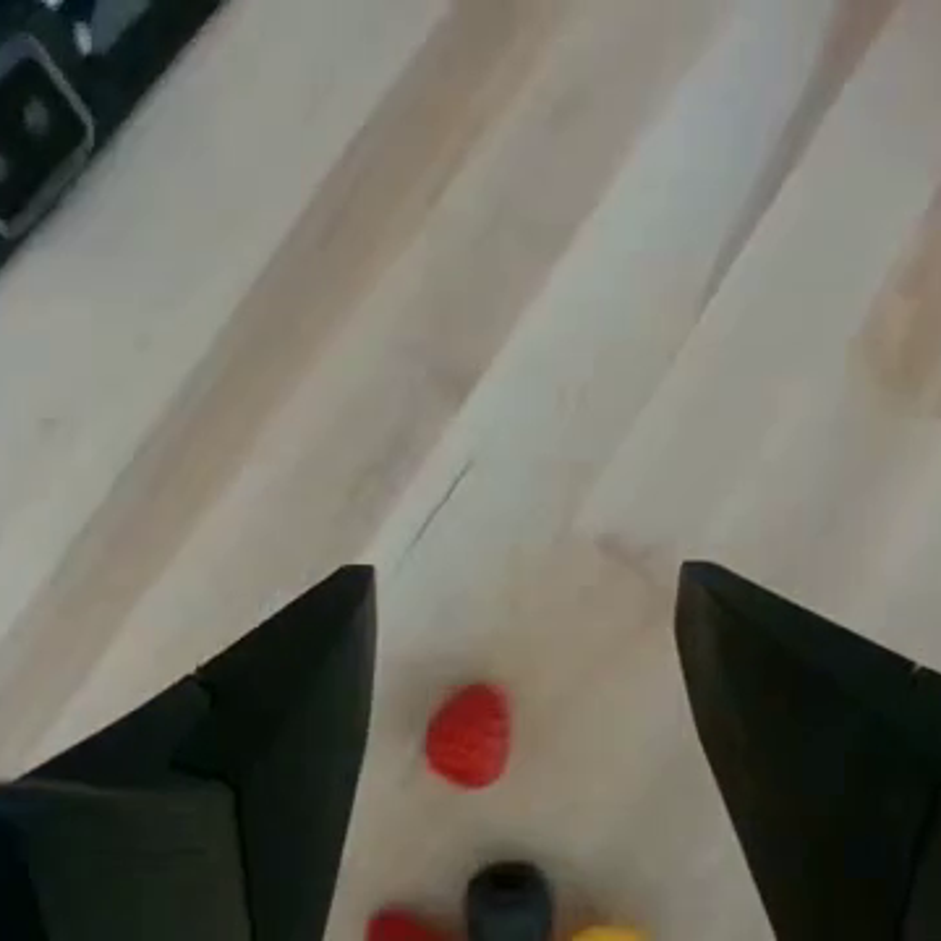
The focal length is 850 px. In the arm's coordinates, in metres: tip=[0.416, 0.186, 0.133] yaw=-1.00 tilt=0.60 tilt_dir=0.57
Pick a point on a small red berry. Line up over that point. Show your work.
Small red berry: pixel (469, 738)
Going straight down, the gripper lands at: (499, 647)
Gap right in the picture ≈ -0.008 m
Gap up in the picture ≈ -0.024 m
Picture right, in the arm's axes = (cos(yaw), sin(yaw)) = (cos(-1.00), sin(-1.00)) = (0.540, -0.841)
Picture up, in the arm's axes = (-sin(yaw), cos(yaw)) = (0.841, 0.540)
Move = gap right · picture right + gap up · picture up = -0.008 · (0.540, -0.841) + (-0.024) · (0.841, 0.540) = (-0.025, -0.006) m
Target = tip + move = (0.416, 0.186) + (-0.025, -0.006) = (0.391, 0.180) m
Distance to move = √((-0.025)² + (-0.006)²) = 0.026 m
Lined up before moving (within 0.02 m)? 0.026 ≥ 0.02, so no
